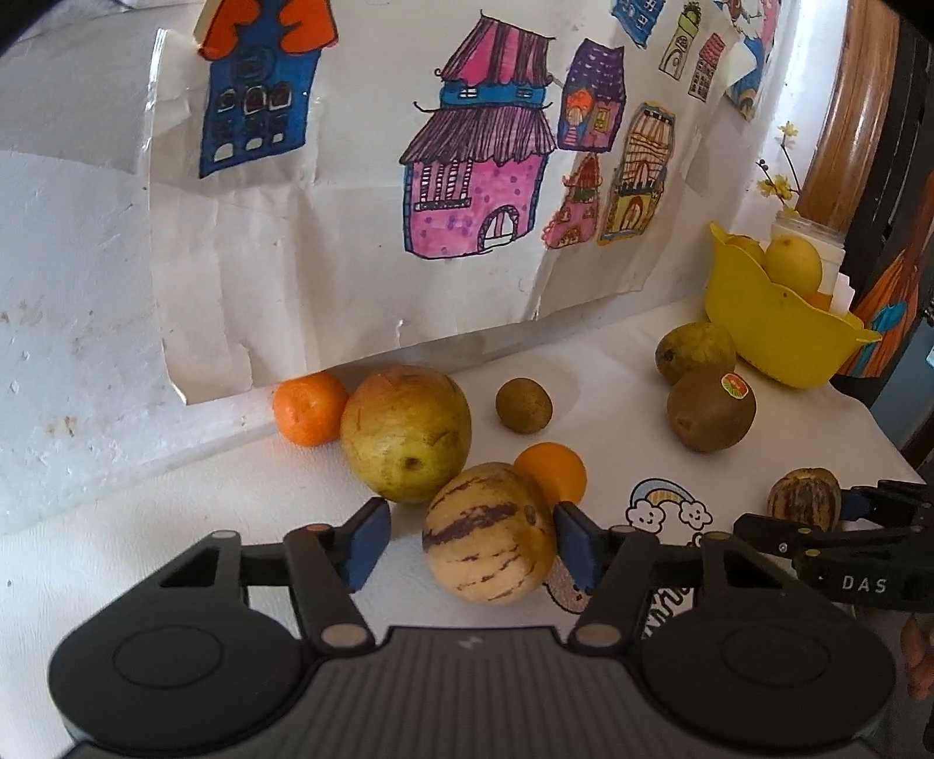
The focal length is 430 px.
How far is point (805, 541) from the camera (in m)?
0.144
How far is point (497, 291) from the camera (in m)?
0.214
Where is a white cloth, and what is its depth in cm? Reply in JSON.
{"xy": [131, 539], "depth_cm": 12.1}
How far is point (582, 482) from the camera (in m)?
0.175
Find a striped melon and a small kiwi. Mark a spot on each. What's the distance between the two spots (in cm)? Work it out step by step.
Striped melon: at (488, 533), depth ~ 12.5 cm
Small kiwi: at (523, 404), depth ~ 21.2 cm
Difference across the image ~ 4.4 cm
Depth difference = 21.2 - 12.5 = 8.7 cm
Straight-line distance = sqrt(difference across the image**2 + depth difference**2) = sqrt(4.4**2 + 8.7**2) = 9.7 cm
